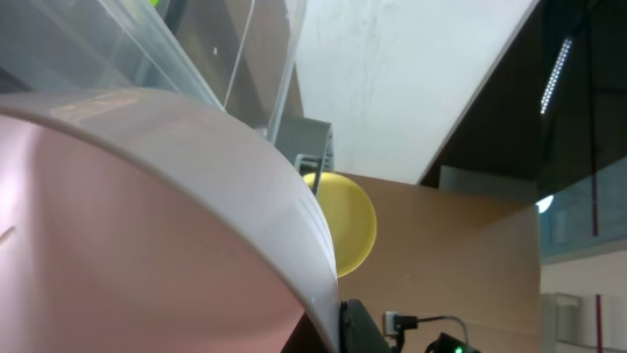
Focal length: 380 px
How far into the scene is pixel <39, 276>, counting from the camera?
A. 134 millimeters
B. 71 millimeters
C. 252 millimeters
A
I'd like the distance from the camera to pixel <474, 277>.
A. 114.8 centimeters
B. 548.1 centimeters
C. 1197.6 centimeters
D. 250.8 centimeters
A
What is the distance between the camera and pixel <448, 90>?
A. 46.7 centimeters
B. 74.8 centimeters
B
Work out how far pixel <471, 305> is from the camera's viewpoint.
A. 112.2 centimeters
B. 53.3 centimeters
A
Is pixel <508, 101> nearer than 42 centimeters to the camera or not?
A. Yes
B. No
B
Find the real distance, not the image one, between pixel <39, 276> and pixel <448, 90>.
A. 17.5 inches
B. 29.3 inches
B
